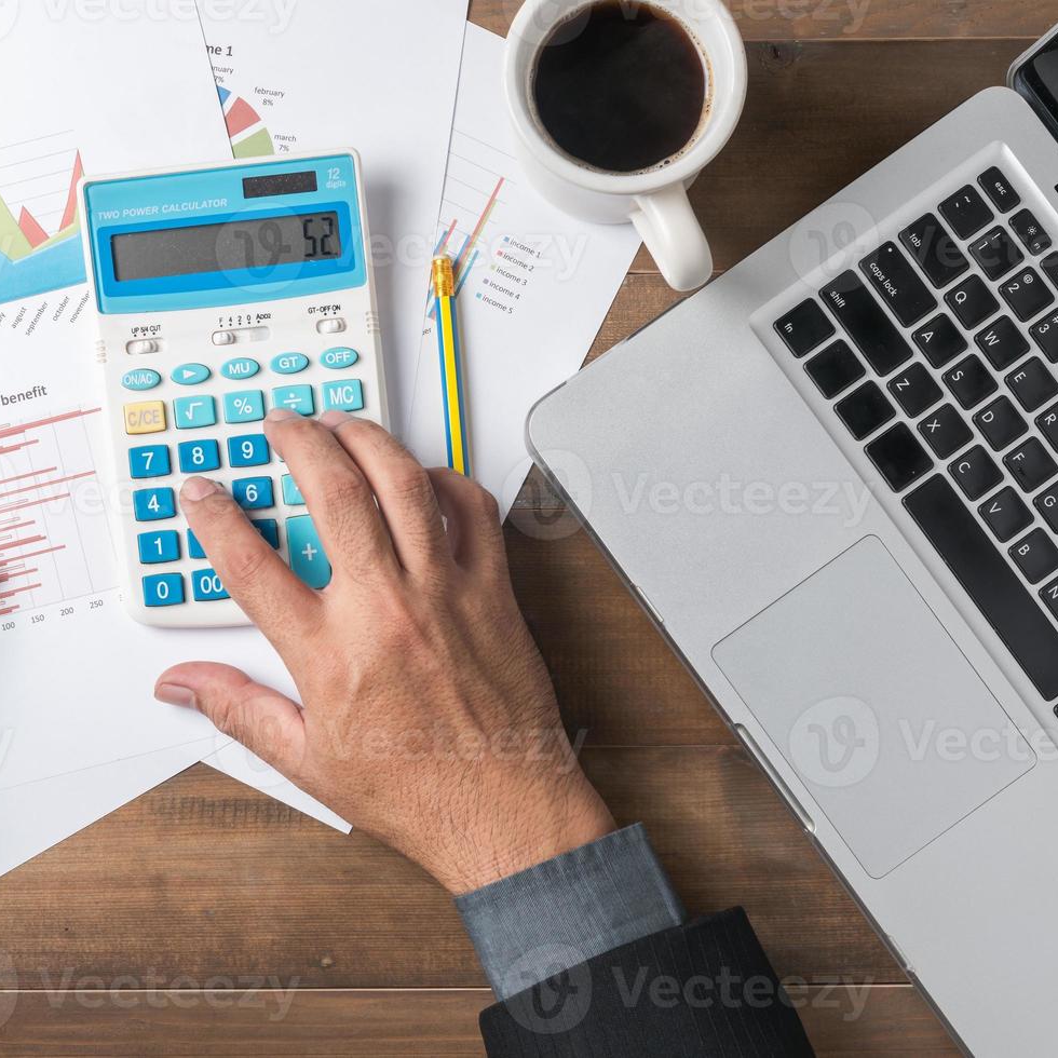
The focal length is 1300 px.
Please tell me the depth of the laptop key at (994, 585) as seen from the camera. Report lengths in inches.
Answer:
18 inches
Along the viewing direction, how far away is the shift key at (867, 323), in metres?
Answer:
0.47 metres
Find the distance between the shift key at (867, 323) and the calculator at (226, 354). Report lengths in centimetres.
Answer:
24 centimetres
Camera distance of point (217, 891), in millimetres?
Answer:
521 millimetres
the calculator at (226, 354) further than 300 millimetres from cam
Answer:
Yes
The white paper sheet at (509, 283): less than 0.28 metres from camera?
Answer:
No
